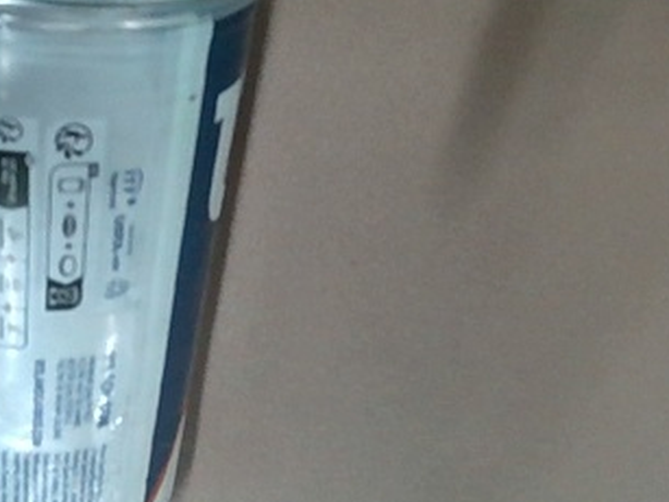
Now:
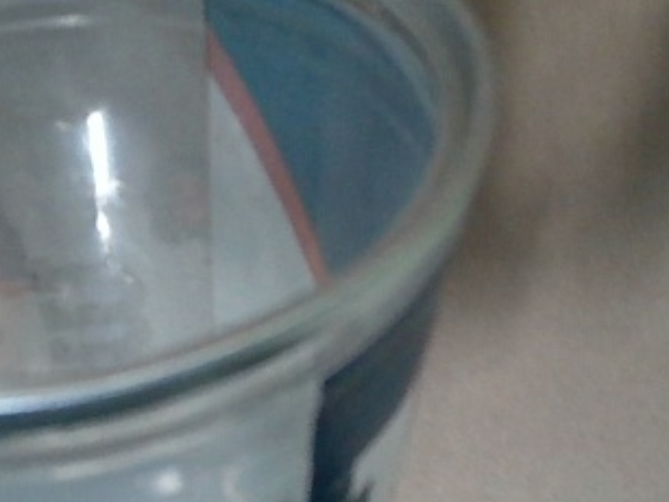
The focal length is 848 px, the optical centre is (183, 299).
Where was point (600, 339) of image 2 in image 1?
[305, 208]
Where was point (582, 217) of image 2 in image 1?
[297, 107]
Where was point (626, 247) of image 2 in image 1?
[323, 135]
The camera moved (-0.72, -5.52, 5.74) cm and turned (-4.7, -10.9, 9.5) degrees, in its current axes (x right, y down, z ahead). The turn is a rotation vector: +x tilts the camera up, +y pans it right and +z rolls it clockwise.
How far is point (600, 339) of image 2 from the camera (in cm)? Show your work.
Same point in image 1: (305, 208)
Lens distortion: small
Corrected for the turn = (305, 208) rotated by (4.7, 10.9, -9.5) degrees = (455, 97)
Parallax in y = 97 − 339 = -242 px
Pixels from centre = 97 − 299 = -202 px
Depth = (focal length × move down − pixels from centre × move ahead) ÷ parallax = (848 × (-5.52) − (-202) × 5.74) ÷ (-242) = (-4680.96 − (-1159.48)) ÷ (-242) = -3521.48 ÷ (-242) = 14.6 cm
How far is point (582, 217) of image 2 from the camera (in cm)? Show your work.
Same point in image 1: (297, 107)
Lens distortion: small
Corrected for the turn = (297, 107) rotated by (4.7, 10.9, -9.5) degrees = (430, -9)
Parallax in y = -9 − 217 = -226 px
Pixels from centre = -9 − 299 = -308 px
Depth = (focal length × move down − pixels from centre × move ahead) ÷ parallax = (848 × (-5.52) − (-308) × 5.74) ÷ (-226) = (-4680.96 − (-1767.92)) ÷ (-226) = -2913.04 ÷ (-226) = 12.9 cm
